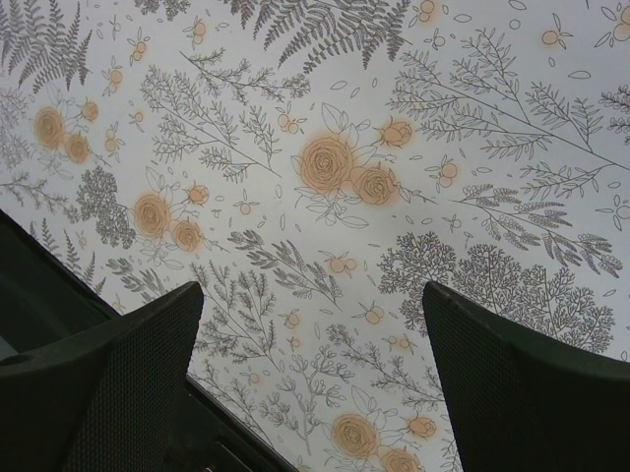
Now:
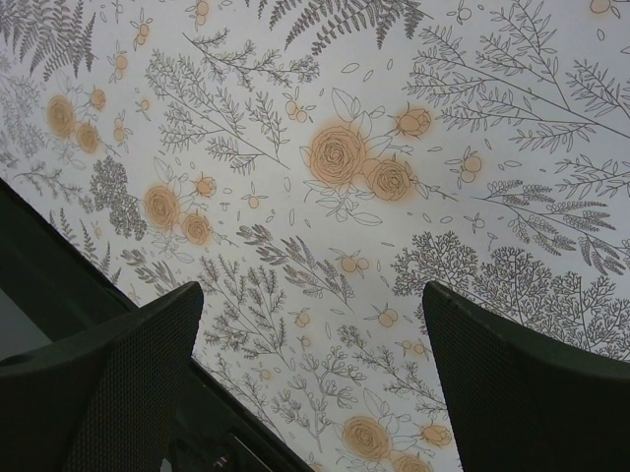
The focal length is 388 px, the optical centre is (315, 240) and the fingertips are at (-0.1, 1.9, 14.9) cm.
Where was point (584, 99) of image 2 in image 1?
[541, 115]
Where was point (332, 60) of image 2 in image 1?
[322, 78]
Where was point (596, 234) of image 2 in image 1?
[556, 230]
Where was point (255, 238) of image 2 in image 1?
[246, 243]
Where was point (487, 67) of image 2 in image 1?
[459, 86]
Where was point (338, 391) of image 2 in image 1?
[326, 390]
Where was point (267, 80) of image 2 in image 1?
[261, 95]
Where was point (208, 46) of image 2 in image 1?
[204, 63]
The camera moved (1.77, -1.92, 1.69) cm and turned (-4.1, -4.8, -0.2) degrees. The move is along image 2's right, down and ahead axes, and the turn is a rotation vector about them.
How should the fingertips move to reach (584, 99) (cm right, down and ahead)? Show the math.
Same point in image 1: (541, 115)
Lens distortion: small
With the camera's turn undone = (541, 115) rotated by (4.1, 4.8, 0.2) degrees = (594, 76)
Parallax in y = 76 - 99 = -23 px
Pixels from centre = 76 - 240 = -164 px
Depth = (focal length * move down - pixels from centre * move ahead) / parallax = (388 * (-1.92) - (-164) * 1.69) / (-23) = (-744.96 - (-277.16)) / (-23) = -467.8 / (-23) = 20.3 cm
Right of the camera ≈ 14.3 cm
Down from the camera ≈ -7.5 cm
From the fingertips = (right, down, depth) - fingertips = (14.3, -7.5, 20.3) - (-0.1, 1.9, 14.9) = (14.4, -9.4, 5.4) cm
Between the fingers? no
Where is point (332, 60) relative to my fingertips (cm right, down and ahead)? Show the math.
Same point in image 1: (322, 78)
Lens distortion: small
With the camera's turn undone = (322, 78) rotated by (4.1, 4.8, 0.2) degrees = (356, 43)
Parallax in x = 356 - 332 = 24 px
Pixels from centre = 356 - 315 = 41 px
Depth = (focal length * move right - pixels from centre * move ahead) / parallax = (388 * 1.77 - 41 * 1.69) / 24 = (686.76 - 69.29) / 24 = 617.47 / 24 = 25.7 cm
Right of the camera = (x - centre x) * depth / focal length = (332 - 315) * 25.7 / 388 = 1.1 cm
Down from the camera = (y - centre y) * depth / focal length = (60 - 240) * 25.7 / 388 = -11.9 cm
From the fingertips = (right, down, depth) - fingertips = (1.1, -11.9, 25.7) - (-0.1, 1.9, 14.9) = (1.2, -13.8, 10.8) cm
Between the fingers? no
